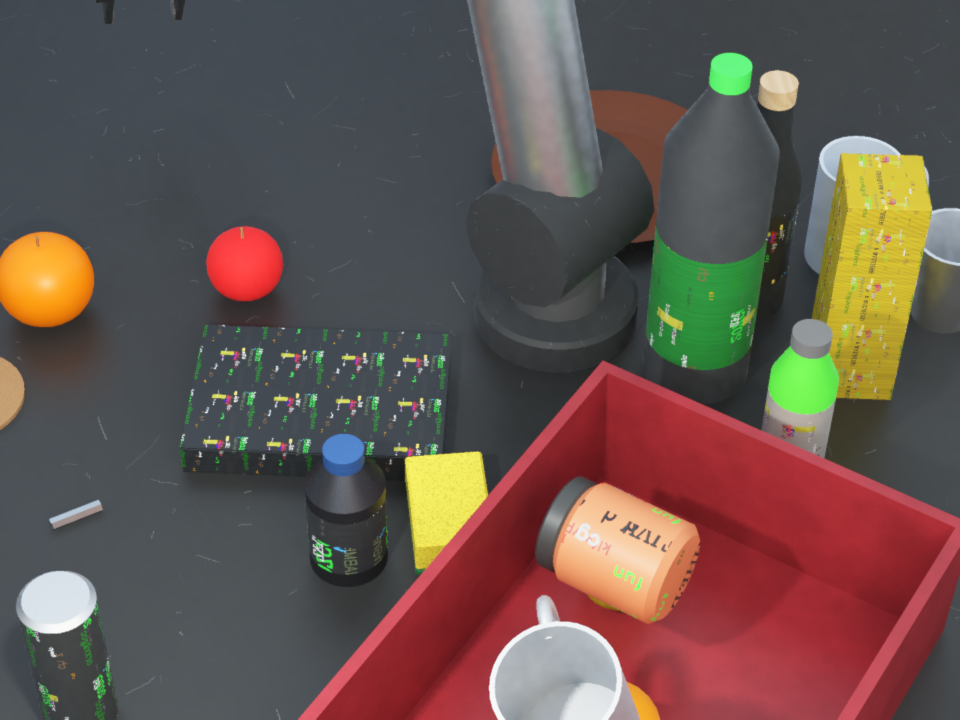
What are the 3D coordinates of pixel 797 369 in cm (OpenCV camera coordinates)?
(23.9, 0.7, 151.4)

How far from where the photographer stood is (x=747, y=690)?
145.4 cm

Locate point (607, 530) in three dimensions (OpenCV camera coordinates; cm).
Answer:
(8.8, 11.8, 139.4)

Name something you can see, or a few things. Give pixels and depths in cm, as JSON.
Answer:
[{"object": "bottle", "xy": [710, 239], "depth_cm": 153.6}]

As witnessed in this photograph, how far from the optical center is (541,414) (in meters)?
1.65

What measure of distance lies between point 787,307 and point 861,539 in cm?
32.6

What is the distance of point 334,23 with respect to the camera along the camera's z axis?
203.9 cm

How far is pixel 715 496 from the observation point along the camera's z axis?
1.53 meters

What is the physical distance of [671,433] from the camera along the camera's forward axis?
1519mm

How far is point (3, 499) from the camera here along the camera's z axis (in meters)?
1.58

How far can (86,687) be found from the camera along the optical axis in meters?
1.37

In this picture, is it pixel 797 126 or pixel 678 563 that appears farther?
pixel 797 126

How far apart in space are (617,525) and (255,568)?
11.93 inches

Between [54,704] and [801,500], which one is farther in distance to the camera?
[801,500]

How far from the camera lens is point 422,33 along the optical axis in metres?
2.03

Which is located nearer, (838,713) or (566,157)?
(838,713)

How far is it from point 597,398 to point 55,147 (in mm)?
654

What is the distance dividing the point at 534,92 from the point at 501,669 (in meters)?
0.48
